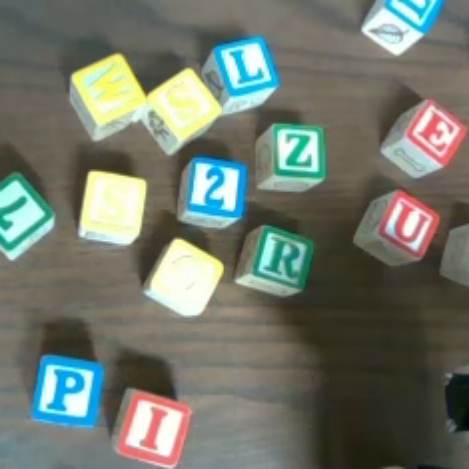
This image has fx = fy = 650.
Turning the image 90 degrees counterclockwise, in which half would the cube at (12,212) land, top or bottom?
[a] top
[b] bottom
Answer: [b] bottom
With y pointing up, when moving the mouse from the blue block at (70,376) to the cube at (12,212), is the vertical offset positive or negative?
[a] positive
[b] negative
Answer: [a] positive
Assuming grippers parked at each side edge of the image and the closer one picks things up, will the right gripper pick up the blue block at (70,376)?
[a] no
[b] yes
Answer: [a] no
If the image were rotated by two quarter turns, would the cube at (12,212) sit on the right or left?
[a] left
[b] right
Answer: [b] right
